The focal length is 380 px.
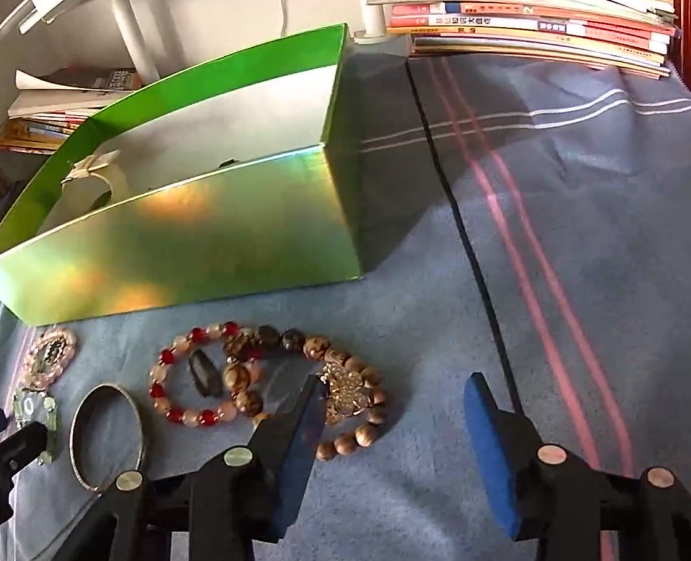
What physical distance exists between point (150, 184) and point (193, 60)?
35.9 centimetres

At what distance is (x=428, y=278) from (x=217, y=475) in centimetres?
12.5

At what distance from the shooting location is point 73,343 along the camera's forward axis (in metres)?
0.20

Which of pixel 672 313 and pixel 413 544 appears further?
pixel 672 313

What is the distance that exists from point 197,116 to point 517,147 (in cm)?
26.7

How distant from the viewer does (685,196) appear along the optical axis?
15.8 centimetres

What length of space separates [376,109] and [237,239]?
0.596 ft

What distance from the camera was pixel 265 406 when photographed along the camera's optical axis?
0.484ft

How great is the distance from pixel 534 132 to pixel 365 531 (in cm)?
24.9

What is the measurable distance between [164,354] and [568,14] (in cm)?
40.2

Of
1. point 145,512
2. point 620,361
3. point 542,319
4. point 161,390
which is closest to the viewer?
point 145,512

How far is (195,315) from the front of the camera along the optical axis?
187 mm

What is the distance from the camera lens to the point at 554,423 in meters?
0.11

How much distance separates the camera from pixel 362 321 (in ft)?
0.53

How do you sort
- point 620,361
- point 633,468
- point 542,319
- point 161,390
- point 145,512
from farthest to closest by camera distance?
1. point 161,390
2. point 542,319
3. point 620,361
4. point 633,468
5. point 145,512

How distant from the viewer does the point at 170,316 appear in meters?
0.19

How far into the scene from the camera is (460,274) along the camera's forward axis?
16.4 centimetres

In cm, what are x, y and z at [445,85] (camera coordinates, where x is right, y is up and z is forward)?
(7.8, 16.2, 27.6)

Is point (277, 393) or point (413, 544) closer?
point (413, 544)

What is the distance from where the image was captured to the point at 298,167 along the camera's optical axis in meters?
0.13

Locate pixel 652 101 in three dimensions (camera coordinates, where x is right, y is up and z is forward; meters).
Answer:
(0.261, 0.162, 0.223)

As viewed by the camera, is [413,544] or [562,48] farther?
[562,48]

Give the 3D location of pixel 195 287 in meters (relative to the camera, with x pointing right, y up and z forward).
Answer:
(-0.075, -0.003, 0.180)
